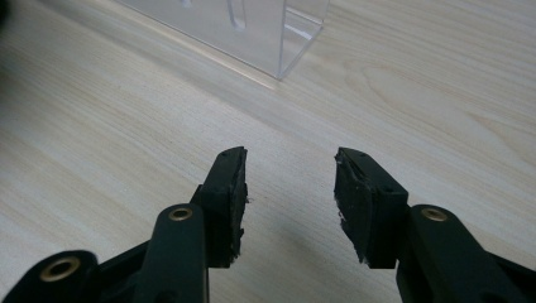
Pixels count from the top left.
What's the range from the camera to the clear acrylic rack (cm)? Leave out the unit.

15.2

